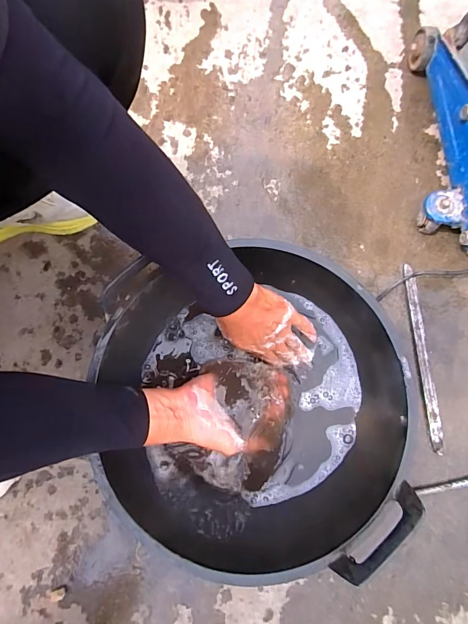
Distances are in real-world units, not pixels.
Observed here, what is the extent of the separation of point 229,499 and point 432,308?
0.423 m

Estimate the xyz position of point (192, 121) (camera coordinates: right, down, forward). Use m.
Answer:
(-0.072, -0.330, 0.636)

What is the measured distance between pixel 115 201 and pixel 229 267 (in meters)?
0.130

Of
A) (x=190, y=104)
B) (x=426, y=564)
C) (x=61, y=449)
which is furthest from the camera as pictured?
(x=190, y=104)

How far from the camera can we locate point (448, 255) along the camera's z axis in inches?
23.65

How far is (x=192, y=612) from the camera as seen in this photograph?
0.493 meters

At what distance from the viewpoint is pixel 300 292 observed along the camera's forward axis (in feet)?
1.711

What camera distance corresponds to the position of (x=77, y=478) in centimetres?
52.3

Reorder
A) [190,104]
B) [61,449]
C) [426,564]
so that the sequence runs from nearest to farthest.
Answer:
[61,449] → [426,564] → [190,104]

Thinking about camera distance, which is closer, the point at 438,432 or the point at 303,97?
the point at 438,432

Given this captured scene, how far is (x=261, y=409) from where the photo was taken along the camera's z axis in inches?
17.40

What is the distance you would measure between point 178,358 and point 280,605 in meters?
0.362

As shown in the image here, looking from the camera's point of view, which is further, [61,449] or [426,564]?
[426,564]

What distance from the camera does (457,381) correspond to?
56.4 centimetres

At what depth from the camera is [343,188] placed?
0.624 metres

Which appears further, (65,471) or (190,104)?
(190,104)

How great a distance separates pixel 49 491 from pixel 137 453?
15.8 cm

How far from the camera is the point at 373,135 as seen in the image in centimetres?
64.4

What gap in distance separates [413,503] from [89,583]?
43.2 cm

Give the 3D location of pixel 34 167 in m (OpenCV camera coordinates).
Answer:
(-0.139, -0.100, 0.255)

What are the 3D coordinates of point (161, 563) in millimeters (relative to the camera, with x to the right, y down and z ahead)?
(-100, 346, 506)

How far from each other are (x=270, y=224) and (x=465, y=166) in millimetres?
303

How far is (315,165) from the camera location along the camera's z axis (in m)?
0.633
